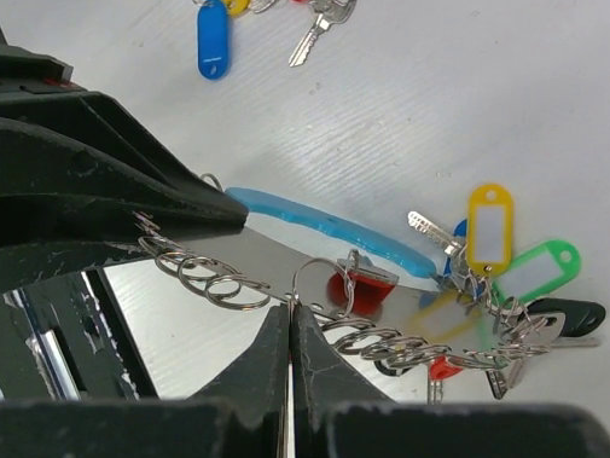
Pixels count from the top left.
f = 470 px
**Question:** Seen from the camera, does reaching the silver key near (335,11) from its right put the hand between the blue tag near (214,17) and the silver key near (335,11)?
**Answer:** no

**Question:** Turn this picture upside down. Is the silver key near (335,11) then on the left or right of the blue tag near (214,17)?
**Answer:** left

